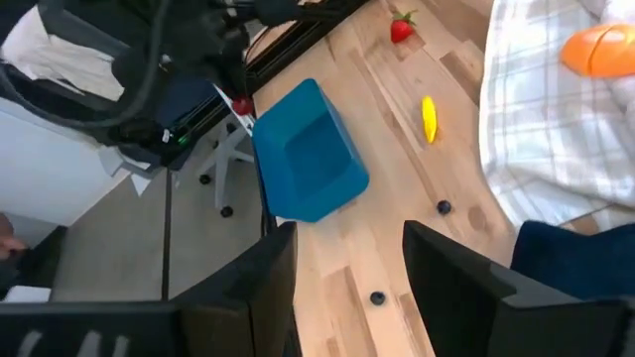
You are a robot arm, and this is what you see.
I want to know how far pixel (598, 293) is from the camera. 22.1 centimeters
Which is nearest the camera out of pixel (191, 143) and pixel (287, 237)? pixel (287, 237)
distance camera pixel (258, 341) 6.4 centimeters
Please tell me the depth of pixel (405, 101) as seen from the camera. 44.1 centimeters
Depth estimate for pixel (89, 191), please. 304.1 centimeters
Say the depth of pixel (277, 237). 8.9 centimeters
